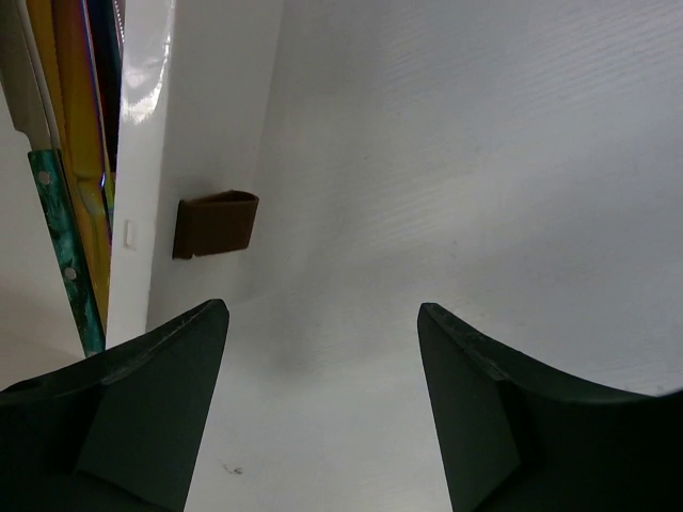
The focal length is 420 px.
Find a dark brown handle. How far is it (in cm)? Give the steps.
Position in the image: (217, 224)
Edges: (210, 196), (219, 252)
Size in the image = √((219 - 210)² + (252 - 196)²) = 57 px
Actual size ≈ 2.0 cm
Depth = focal length × actual size / size in the image = 420 × 2.0 / 57 = 14.7 cm
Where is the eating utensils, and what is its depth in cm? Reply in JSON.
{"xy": [66, 245], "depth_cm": 19.5}
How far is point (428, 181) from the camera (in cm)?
24.2
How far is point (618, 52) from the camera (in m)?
0.203
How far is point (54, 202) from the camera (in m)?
0.188
